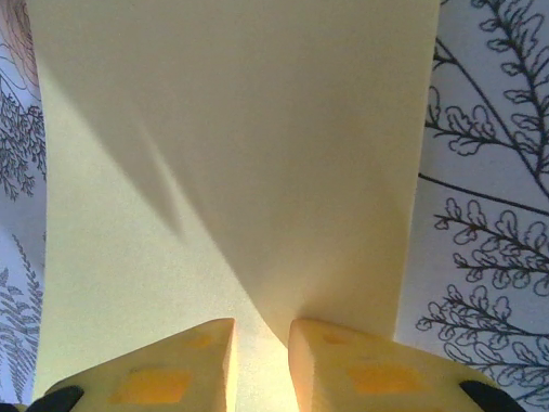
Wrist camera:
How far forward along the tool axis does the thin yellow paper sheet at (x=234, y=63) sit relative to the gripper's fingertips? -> Looks like 0.009 metres.
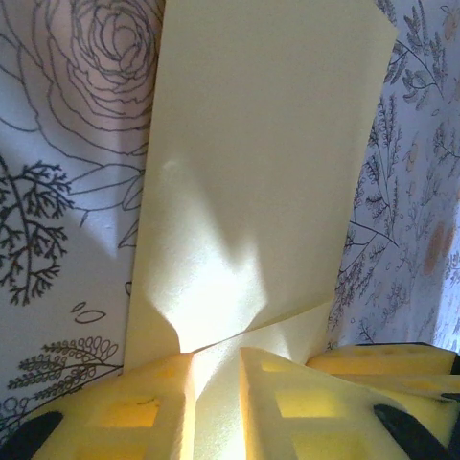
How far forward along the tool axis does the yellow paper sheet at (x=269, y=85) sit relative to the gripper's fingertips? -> Looks like 0.029 metres.
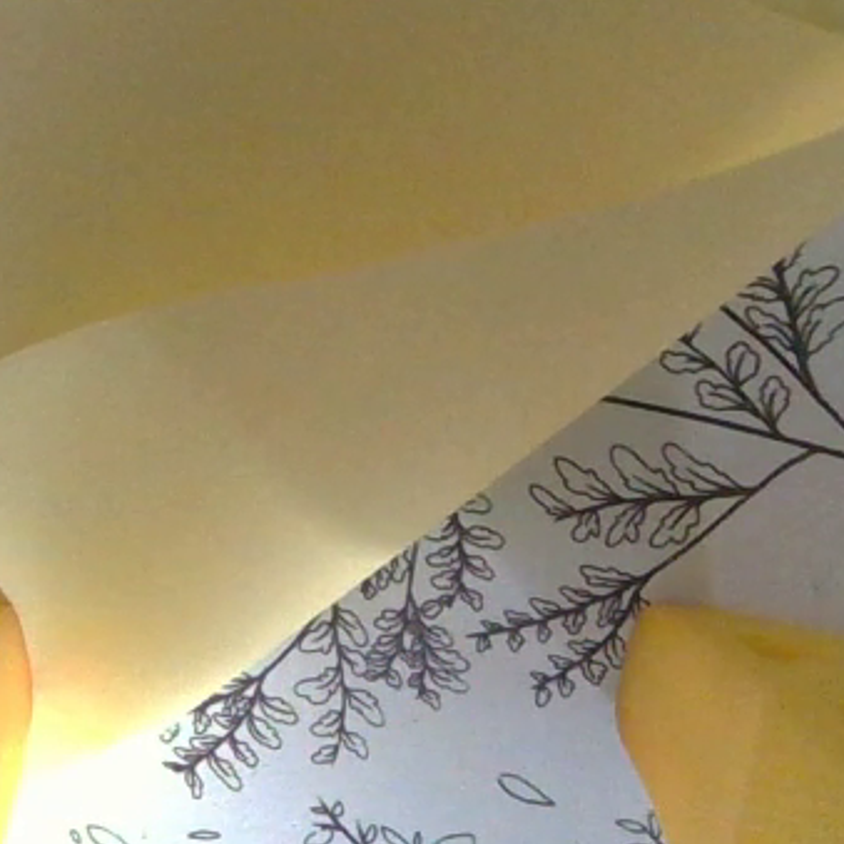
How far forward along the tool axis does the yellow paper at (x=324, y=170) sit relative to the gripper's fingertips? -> Looks like 0.014 metres.
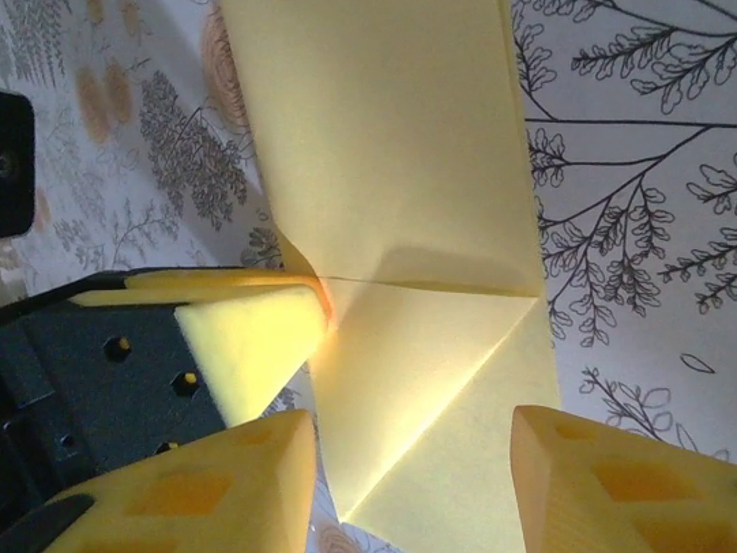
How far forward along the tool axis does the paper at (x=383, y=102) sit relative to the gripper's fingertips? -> Looks like 0.063 metres.
